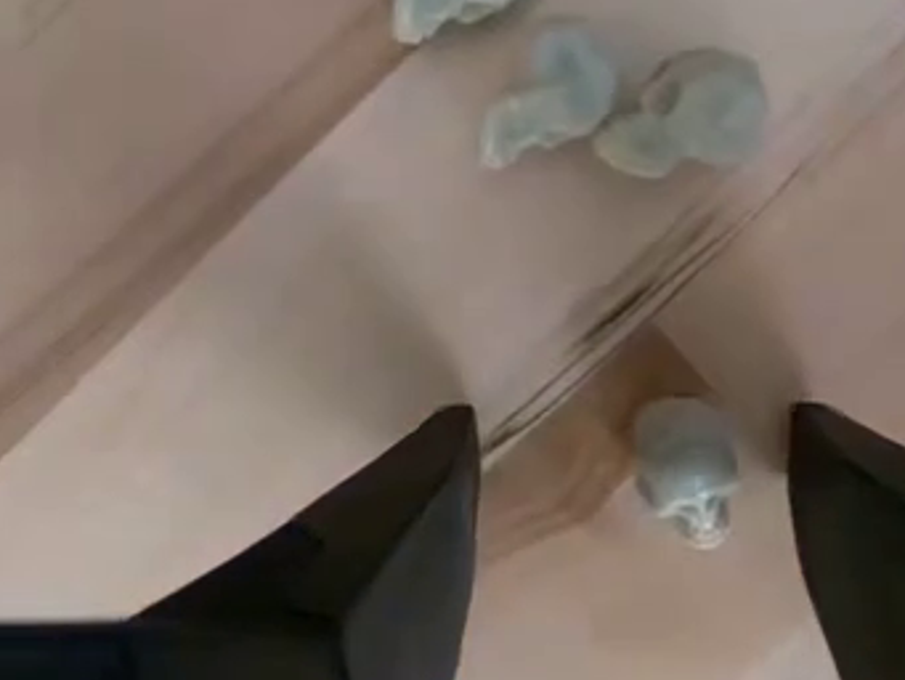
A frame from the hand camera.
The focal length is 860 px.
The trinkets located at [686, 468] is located 0.008 m from the end effector's fingertips.
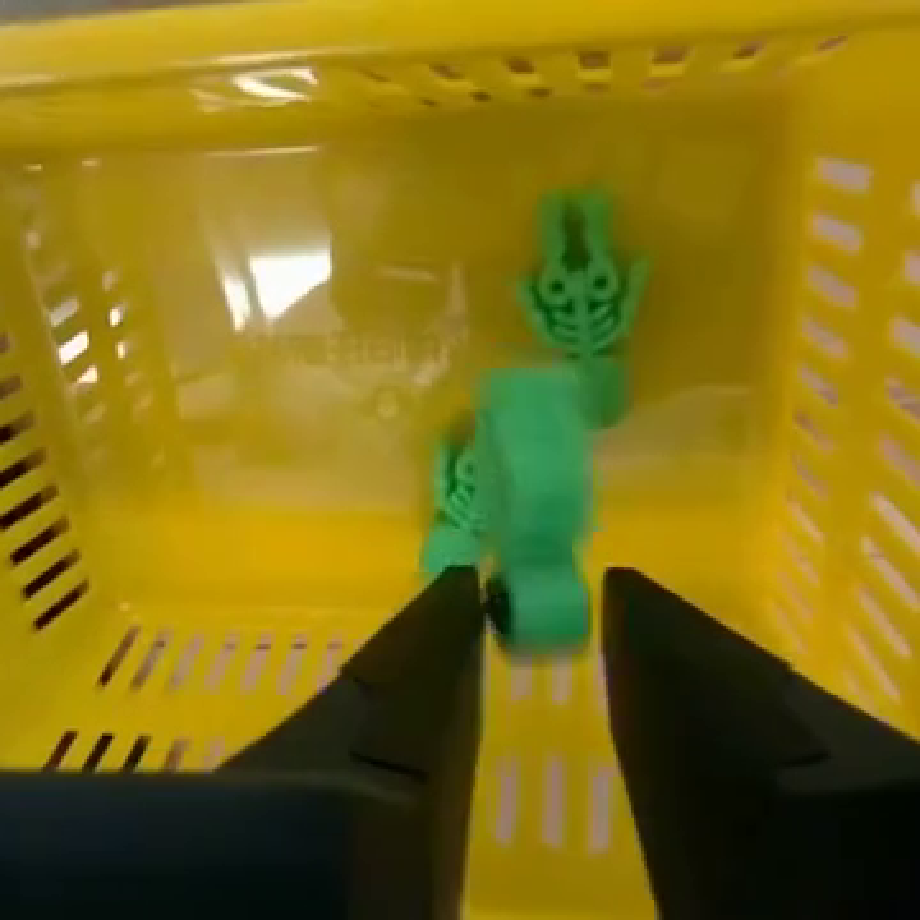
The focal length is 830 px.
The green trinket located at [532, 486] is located 0.023 m from the end effector's fingertips.
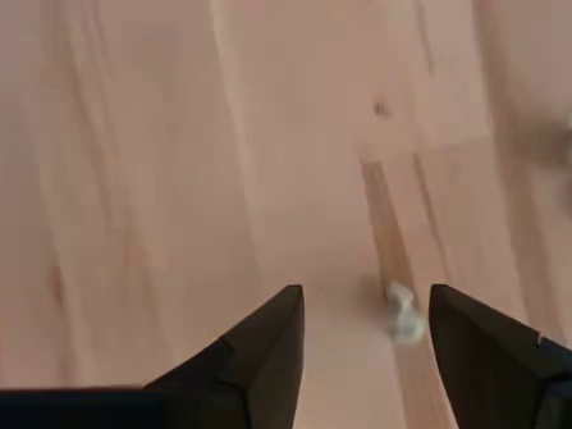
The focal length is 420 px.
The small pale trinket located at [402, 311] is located 0.034 m from the end effector's fingertips.
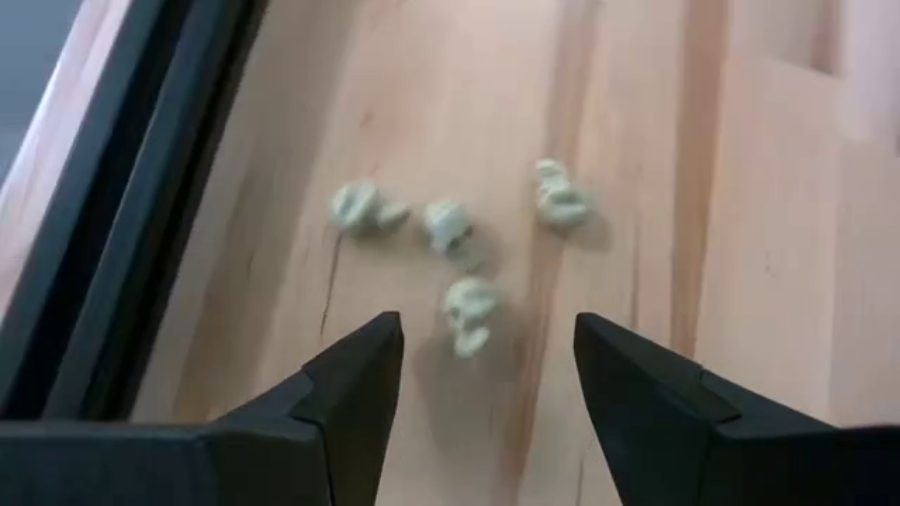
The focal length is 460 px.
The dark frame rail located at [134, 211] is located 0.087 m from the end effector's fingertips.
